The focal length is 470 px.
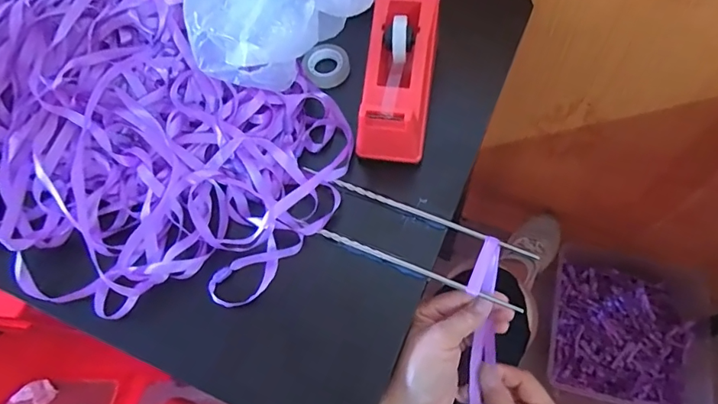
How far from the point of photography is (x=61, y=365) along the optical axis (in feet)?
2.745

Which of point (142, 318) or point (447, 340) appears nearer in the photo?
point (447, 340)

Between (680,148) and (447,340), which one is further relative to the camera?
(680,148)

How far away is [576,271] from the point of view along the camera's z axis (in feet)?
3.433

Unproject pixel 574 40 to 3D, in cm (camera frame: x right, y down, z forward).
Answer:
(27.2, -20.4, 58.3)

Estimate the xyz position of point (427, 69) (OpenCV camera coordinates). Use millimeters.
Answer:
(64, -122, 430)

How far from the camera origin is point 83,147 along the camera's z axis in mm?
435

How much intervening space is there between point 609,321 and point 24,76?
3.357 ft

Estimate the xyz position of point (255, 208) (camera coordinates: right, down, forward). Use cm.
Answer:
(-9.3, 0.6, 44.0)

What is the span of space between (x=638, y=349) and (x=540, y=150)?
0.462m

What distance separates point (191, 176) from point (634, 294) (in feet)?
3.085

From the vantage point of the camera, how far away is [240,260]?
413mm

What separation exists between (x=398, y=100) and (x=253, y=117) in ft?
0.445

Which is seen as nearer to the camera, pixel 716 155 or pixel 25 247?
pixel 25 247

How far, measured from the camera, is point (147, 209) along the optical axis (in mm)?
419

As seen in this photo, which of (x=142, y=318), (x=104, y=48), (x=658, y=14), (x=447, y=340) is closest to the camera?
(x=447, y=340)

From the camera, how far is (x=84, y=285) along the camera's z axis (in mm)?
411

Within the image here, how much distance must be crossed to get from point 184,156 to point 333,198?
0.455ft

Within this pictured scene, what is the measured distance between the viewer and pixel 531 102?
717 mm

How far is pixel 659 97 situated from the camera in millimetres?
609

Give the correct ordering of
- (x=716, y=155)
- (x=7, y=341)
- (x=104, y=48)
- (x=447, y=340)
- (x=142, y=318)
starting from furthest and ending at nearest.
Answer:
(x=7, y=341) → (x=716, y=155) → (x=104, y=48) → (x=142, y=318) → (x=447, y=340)

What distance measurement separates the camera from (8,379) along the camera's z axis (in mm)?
758

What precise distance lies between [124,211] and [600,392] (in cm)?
94.9
